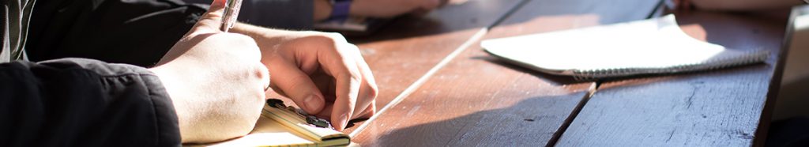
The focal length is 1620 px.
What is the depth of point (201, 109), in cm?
119.0
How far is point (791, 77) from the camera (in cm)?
162.8
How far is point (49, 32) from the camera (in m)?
1.591
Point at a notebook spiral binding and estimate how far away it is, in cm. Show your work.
Position in the image: (673, 69)
Edge pixels: (573, 76), (769, 55)
Size in the image = √((769 − 573)² + (76 − 55)²) = 197 px
Actual size ≈ 19.1 cm
Depth = focal length × actual size ÷ size in the image = 1620 × 19.1 ÷ 197 = 157.1 cm
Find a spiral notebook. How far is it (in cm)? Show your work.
Position in the image: (618, 50)
Edge pixels: (480, 43), (767, 53)
Size in the image = √((767 − 480)² + (53 − 43)²) = 287 px
Actual size ≈ 28.9 cm
Depth = focal length × actual size ÷ size in the image = 1620 × 28.9 ÷ 287 = 163.1 cm
